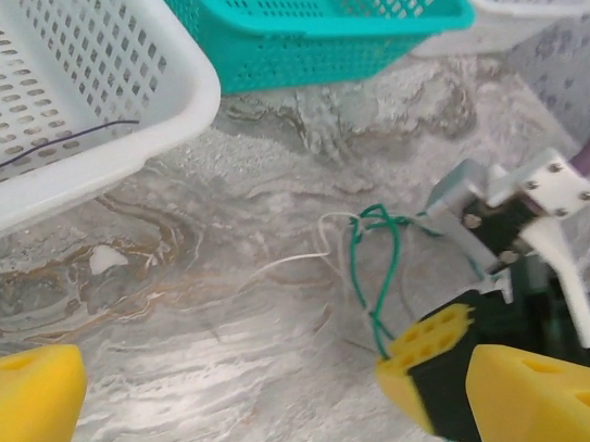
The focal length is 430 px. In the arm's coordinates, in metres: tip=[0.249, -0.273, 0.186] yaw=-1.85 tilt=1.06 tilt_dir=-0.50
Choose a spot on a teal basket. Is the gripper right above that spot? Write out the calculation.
Teal basket: pixel (330, 37)
Spot straight below the gripper: (159, 432)
Gap right in the picture ≈ 0.062 m
Gap up in the picture ≈ 0.226 m
Picture right, in the arm's axes = (cos(yaw), sin(yaw)) = (cos(-1.85), sin(-1.85)) = (-0.276, -0.961)
Picture up, in the arm's axes = (-sin(yaw), cos(yaw)) = (0.961, -0.276)
Move = gap right × picture right + gap up × picture up = 0.062 × (-0.276, -0.961) + 0.226 × (0.961, -0.276) = (0.200, -0.122) m
New position = tip + move = (0.249, -0.273) + (0.200, -0.122) = (0.449, -0.395) m
Length of the move = √(0.200² + (-0.122)²) = 0.234 m
Lined up (within 0.02 m)? 0.234 ≥ 0.02, so no
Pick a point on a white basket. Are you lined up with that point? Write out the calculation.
White basket: pixel (45, 45)
Spot straight below the gripper: (159, 432)
Gap right in the picture ≈ -0.117 m
Gap up in the picture ≈ 0.232 m
Picture right, in the arm's axes = (cos(yaw), sin(yaw)) = (cos(-1.85), sin(-1.85)) = (-0.276, -0.961)
Picture up, in the arm's axes = (-sin(yaw), cos(yaw)) = (0.961, -0.276)
Move = gap right × picture right + gap up × picture up = -0.117 × (-0.276, -0.961) + 0.232 × (0.961, -0.276) = (0.255, 0.048) m
New position = tip + move = (0.249, -0.273) + (0.255, 0.048) = (0.504, -0.225) m
Length of the move = √(0.255² + 0.048²) = 0.259 m
Lined up (within 0.02 m)? 0.259 ≥ 0.02, so no
